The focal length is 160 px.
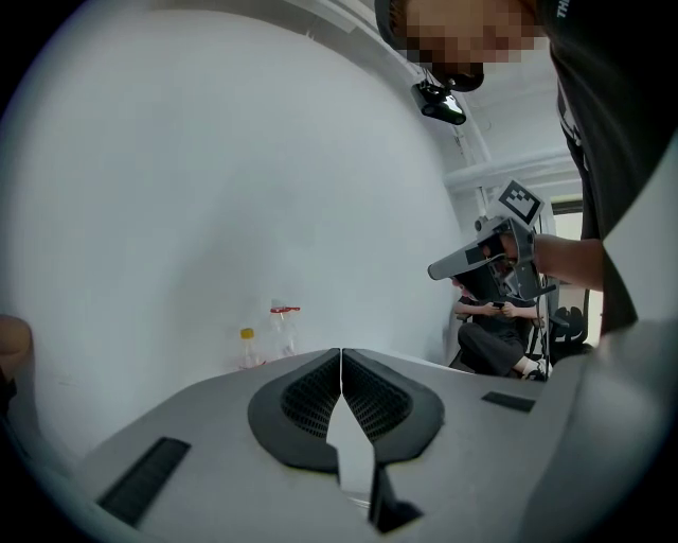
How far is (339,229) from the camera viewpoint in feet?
1.723

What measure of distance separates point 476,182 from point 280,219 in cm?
211.4

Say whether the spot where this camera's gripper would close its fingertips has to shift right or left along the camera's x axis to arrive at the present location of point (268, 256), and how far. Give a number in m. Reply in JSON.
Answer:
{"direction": "left", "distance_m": 0.188}

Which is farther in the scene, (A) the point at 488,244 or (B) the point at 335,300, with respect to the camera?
(B) the point at 335,300

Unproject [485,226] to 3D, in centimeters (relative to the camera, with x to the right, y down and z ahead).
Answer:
(19.7, -6.1, 16.8)

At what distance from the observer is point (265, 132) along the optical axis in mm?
366

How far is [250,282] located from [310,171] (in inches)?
15.12

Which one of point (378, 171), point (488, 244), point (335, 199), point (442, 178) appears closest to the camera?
point (488, 244)

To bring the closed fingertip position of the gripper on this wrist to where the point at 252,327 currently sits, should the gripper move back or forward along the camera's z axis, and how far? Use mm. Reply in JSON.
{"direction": "forward", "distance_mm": 237}

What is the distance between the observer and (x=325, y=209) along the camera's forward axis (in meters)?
0.493

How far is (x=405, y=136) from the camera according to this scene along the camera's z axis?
94.8 cm

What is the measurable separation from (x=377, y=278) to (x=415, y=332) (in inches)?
19.04

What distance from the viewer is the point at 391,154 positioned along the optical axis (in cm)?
78.3

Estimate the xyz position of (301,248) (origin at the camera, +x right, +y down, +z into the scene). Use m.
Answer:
(-0.108, -0.064, 0.440)

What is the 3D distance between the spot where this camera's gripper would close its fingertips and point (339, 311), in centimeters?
41.3

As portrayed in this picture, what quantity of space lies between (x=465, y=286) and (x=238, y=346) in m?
0.460

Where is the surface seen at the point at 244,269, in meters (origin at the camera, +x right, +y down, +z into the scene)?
(-0.227, -0.004, 0.347)

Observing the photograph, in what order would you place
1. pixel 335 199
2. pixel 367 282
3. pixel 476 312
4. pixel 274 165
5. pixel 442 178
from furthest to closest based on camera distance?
1. pixel 442 178
2. pixel 476 312
3. pixel 367 282
4. pixel 335 199
5. pixel 274 165

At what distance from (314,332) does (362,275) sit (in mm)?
266

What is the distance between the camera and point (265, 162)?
1.223 ft

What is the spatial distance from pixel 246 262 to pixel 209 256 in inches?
3.39

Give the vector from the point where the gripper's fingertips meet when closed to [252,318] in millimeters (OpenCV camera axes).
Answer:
(-220, 62, 243)

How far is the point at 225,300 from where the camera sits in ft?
1.042

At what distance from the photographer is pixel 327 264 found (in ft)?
1.619

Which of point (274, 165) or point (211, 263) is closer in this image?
point (211, 263)

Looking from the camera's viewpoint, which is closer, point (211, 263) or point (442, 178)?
point (211, 263)

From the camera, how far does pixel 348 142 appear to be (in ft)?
1.877
